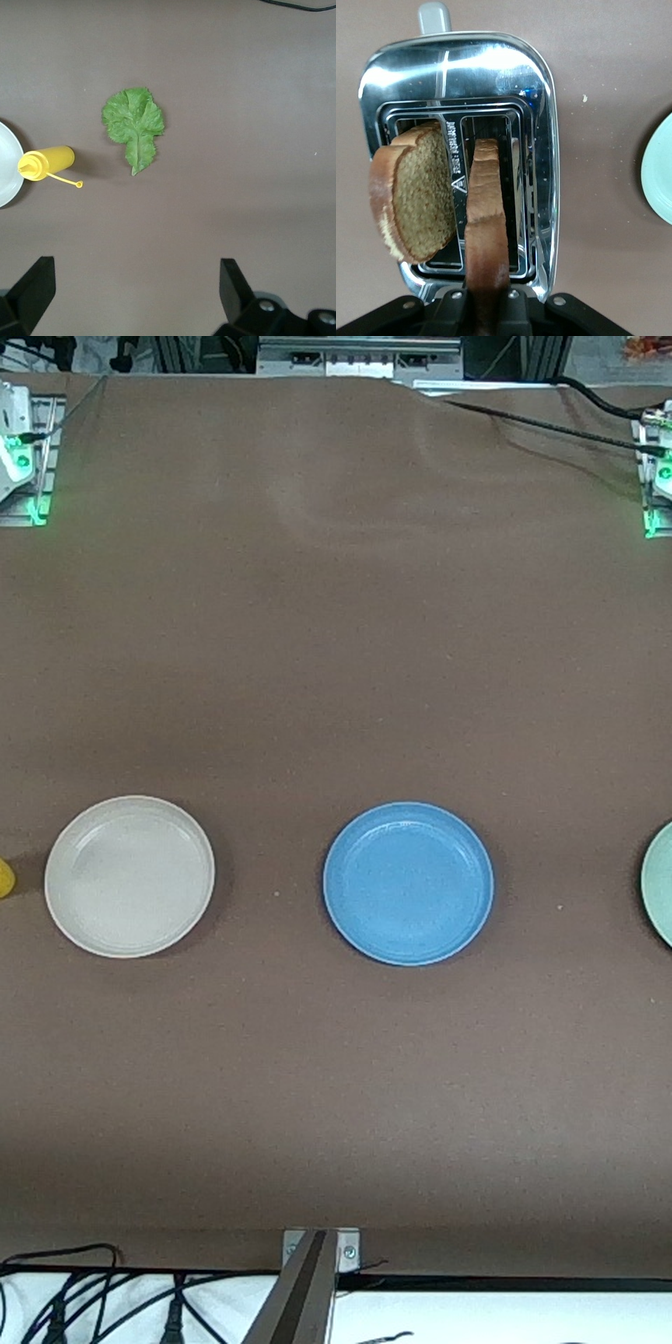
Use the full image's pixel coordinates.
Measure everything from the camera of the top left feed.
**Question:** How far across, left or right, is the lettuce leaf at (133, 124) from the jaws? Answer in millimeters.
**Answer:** 34 mm left

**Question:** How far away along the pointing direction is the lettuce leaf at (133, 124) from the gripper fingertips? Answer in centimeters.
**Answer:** about 40.4 cm

